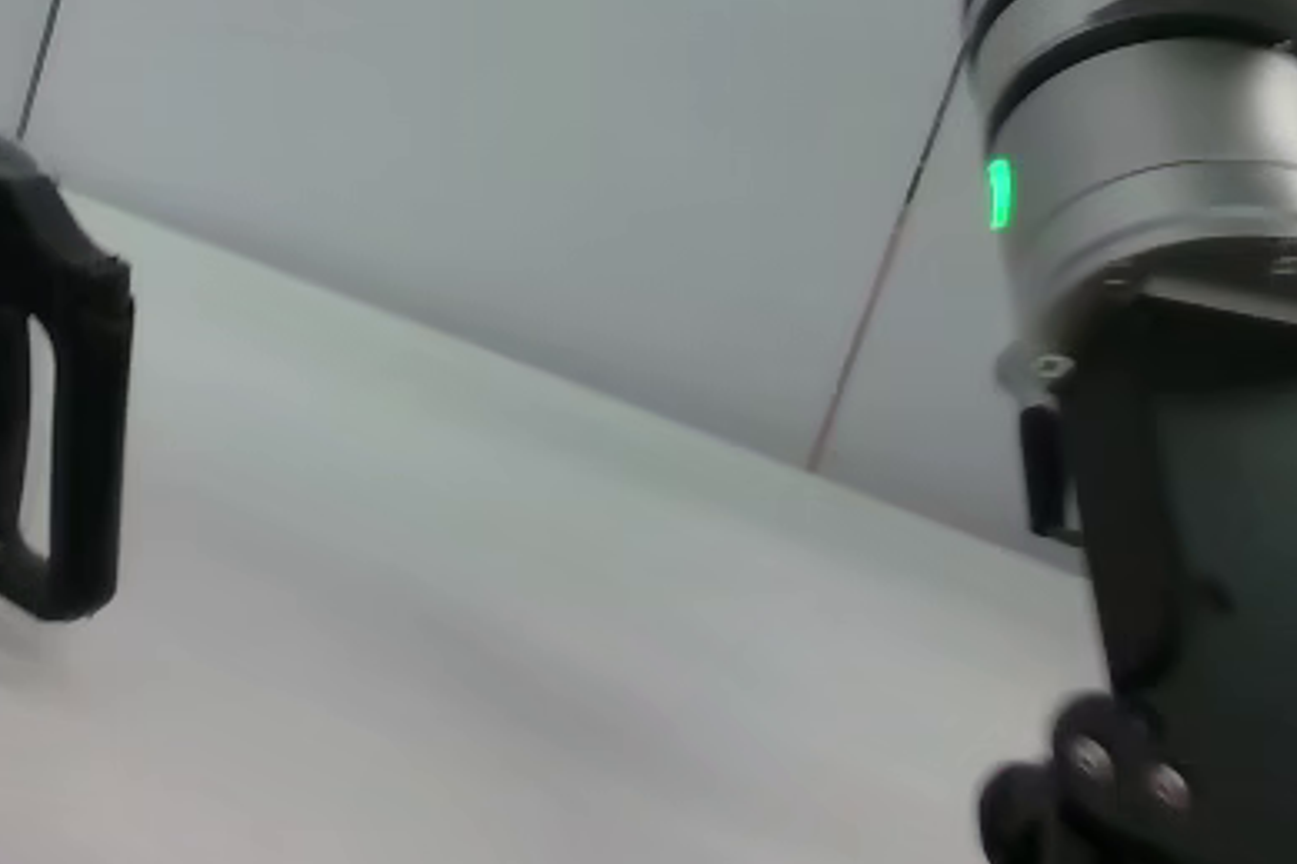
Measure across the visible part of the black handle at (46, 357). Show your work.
True span ≈ 10.9 cm
Endpoints: (46, 178), (46, 618)
Apparent span = 618 - 178 = 440 px
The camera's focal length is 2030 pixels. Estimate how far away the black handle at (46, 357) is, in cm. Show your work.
Depth = focal length · true span / apparent span = 2030 · 10.9 / 440 = 50.3 cm
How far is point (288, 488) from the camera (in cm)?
68.2
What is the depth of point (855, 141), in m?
0.868
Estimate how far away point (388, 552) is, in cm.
65.5
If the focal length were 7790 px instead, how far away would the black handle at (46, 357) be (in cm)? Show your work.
Depth = focal length · true span / apparent span = 7790 · 10.9 / 440 = 193.0 cm
